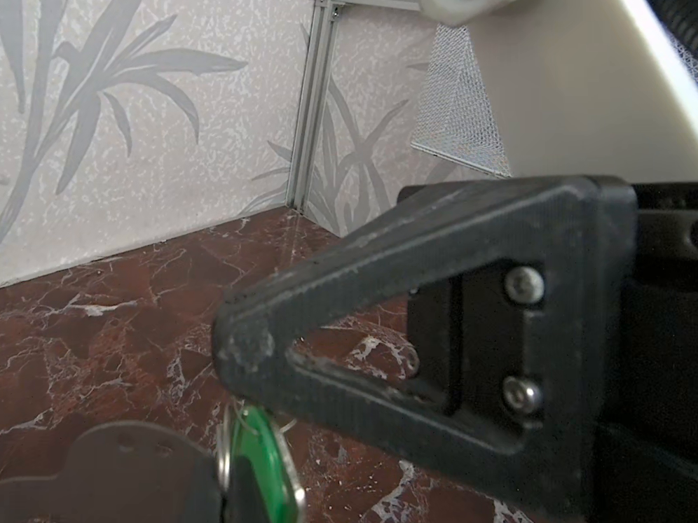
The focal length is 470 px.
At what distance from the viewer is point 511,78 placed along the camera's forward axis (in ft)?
0.453

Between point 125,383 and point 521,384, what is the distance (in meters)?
0.445

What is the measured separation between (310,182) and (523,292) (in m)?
0.853

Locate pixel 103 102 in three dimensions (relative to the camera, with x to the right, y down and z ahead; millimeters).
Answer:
(-331, -202, 570)

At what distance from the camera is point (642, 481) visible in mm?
109

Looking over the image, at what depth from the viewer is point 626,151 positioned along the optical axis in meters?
0.129

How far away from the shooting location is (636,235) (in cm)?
12.1

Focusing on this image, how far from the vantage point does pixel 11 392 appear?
40.8 cm

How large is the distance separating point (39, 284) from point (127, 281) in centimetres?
11.2

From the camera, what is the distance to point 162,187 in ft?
2.320

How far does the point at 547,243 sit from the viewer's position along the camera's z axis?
108 mm

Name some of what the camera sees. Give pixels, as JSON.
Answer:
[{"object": "grey keyring", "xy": [225, 450]}, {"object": "green-tagged key", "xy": [262, 473]}]

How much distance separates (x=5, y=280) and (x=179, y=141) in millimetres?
318

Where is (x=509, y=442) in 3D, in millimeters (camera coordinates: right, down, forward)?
(31, 34, 113)

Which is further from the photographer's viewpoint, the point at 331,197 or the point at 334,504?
the point at 331,197

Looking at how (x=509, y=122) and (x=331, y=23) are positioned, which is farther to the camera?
(x=331, y=23)

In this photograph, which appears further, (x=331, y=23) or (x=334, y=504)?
(x=331, y=23)

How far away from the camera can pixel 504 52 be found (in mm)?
135
